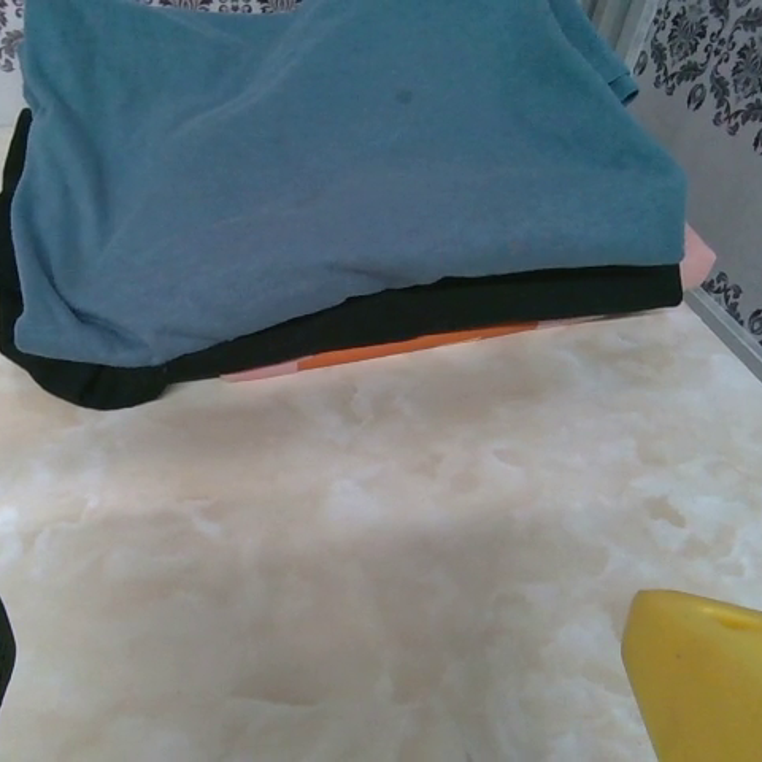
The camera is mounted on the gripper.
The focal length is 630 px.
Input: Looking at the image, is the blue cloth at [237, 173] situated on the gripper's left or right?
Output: My answer: left.
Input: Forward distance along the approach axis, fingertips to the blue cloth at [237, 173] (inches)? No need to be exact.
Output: It's 7in.
